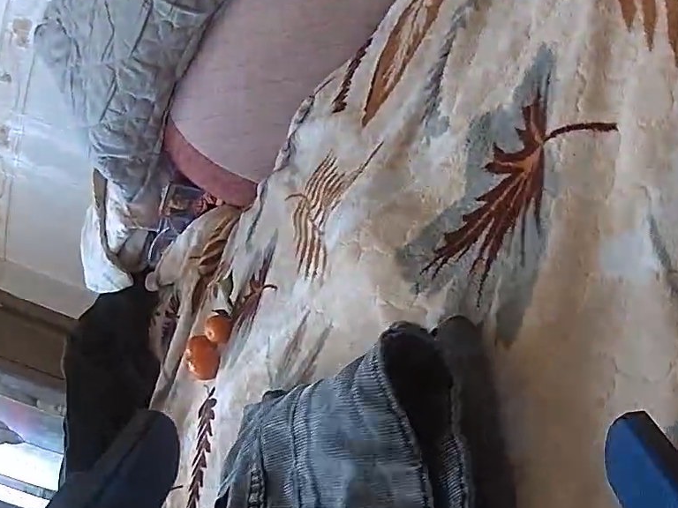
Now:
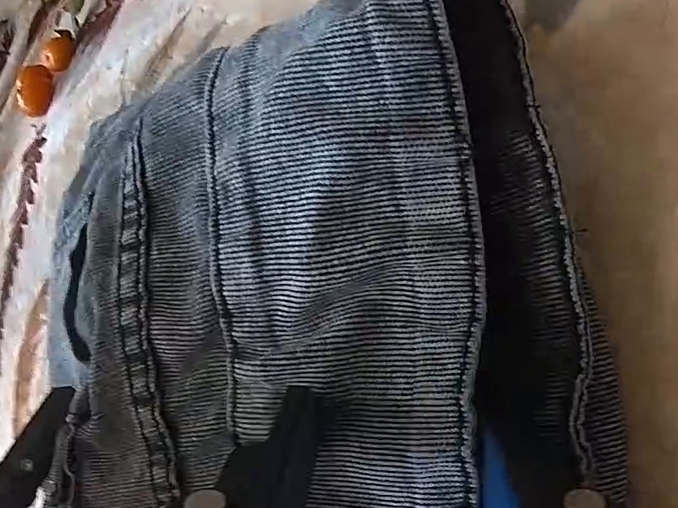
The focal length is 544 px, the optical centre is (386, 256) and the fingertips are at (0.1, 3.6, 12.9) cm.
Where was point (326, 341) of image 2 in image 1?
out of view
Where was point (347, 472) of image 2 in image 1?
out of view
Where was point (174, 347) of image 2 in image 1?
out of view
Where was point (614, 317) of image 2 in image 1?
out of view
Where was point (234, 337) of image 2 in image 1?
out of view
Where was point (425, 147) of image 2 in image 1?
[397, 462]
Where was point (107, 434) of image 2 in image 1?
out of view
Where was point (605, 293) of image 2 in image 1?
out of view
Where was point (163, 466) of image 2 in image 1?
out of view
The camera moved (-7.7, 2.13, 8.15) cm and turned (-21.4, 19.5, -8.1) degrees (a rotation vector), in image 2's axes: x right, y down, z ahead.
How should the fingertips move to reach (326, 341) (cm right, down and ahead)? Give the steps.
Same point in image 1: out of view, so can't triangulate
Depth ≈ 12.1 cm
Right of the camera = (x - centre x) × depth / focal length = (326 - 386) × 12.1 / 544 = -1.3 cm
Down from the camera = (y - centre y) × depth / focal length = (341 - 256) × 12.1 / 544 = 1.9 cm
From the fingertips = (right, down, depth) - fingertips = (-1.3, 1.9, 12.1) - (0.1, 3.6, 12.9) = (-1.4, -1.7, -0.8) cm
Between the fingers? no
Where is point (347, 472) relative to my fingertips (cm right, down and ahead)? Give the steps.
Same point in image 1: out of view, so can't triangulate
Depth ≈ 11.6 cm
Right of the camera ≈ -0.9 cm
Down from the camera ≈ 4.9 cm
From the fingertips = (right, down, depth) - fingertips = (-0.9, 4.9, 11.6) - (0.1, 3.6, 12.9) = (-1.0, 1.3, -1.3) cm
Between the fingers? yes
